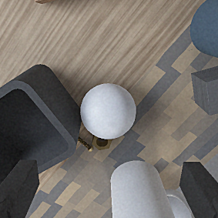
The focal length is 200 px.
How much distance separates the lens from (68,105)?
245mm

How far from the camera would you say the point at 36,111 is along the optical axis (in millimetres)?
274

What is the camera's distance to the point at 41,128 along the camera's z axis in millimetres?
285

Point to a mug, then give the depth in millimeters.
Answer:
[144,208], 236 millimeters

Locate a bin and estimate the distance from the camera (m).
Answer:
(15, 128), 0.283 m

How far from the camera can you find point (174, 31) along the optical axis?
0.792 ft

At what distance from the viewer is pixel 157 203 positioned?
9.65 inches

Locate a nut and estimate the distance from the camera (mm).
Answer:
(101, 144), 293 mm

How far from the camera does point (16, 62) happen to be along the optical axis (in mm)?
249

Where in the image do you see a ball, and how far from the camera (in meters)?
(108,111), 0.210 meters

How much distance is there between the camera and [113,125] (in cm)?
21.5

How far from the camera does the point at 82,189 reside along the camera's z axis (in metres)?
0.337

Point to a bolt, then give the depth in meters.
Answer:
(85, 144), 0.293 meters
